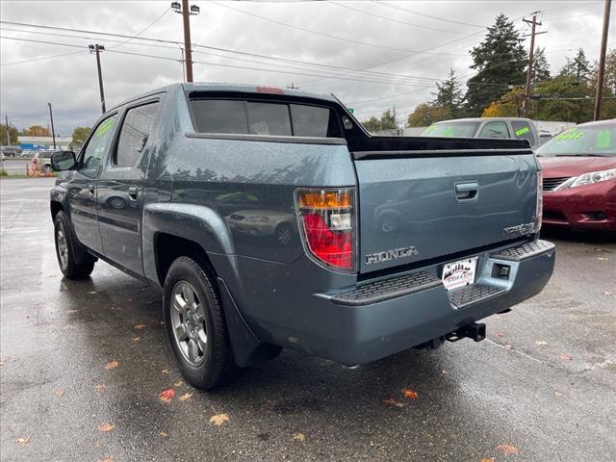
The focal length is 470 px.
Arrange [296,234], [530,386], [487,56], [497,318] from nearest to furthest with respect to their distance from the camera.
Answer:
[296,234] → [530,386] → [497,318] → [487,56]

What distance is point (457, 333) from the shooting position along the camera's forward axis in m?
2.68

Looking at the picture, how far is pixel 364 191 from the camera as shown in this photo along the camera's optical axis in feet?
6.82

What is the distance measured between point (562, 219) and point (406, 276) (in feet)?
17.6

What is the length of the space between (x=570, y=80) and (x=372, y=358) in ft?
250

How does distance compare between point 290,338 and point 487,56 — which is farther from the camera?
point 487,56

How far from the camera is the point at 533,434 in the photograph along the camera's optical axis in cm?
246

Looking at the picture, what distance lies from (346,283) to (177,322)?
154cm

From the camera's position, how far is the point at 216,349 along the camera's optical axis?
2686 millimetres

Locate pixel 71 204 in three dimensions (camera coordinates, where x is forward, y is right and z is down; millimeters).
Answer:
(5020, -2539, -284)

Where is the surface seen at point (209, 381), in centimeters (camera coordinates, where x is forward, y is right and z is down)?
(281, -59, 91)

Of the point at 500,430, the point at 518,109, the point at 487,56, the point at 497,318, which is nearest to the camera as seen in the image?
the point at 500,430

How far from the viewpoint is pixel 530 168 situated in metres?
2.95

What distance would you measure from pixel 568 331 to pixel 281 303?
9.05ft

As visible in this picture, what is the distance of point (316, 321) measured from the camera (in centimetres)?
214

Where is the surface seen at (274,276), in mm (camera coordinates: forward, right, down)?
(2256, -160, 221)

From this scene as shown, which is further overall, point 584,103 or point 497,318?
point 584,103

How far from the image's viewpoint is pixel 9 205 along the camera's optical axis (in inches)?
554

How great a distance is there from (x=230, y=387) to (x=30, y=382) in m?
1.43

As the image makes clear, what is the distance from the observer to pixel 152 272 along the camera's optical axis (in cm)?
335

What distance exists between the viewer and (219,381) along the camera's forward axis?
280cm

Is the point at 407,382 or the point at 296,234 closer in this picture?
the point at 296,234

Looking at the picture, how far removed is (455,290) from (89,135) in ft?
13.4
